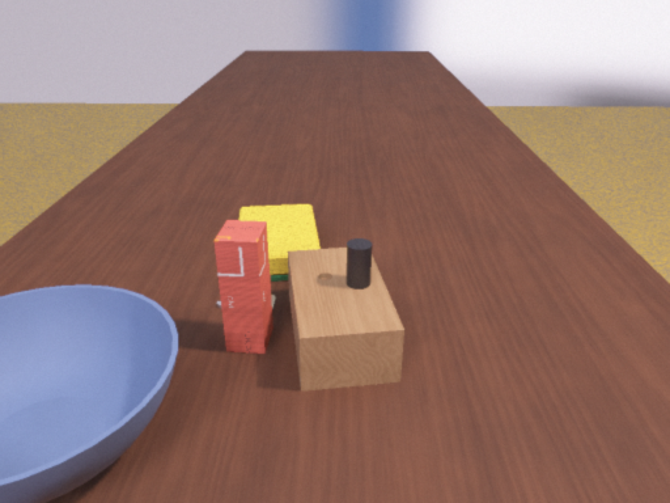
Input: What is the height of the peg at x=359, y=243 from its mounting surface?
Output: 31 mm
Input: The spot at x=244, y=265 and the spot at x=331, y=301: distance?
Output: 63 mm
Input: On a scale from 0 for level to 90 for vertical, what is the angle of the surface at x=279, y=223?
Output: 0°
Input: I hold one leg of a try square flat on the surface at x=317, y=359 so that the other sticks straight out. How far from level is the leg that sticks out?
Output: 0°
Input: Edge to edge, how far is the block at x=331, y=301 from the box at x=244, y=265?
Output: 15 mm
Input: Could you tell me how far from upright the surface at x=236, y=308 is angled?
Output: 0°
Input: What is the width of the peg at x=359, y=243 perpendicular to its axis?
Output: 17 mm
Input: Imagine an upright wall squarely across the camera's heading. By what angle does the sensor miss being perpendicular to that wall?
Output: 62°
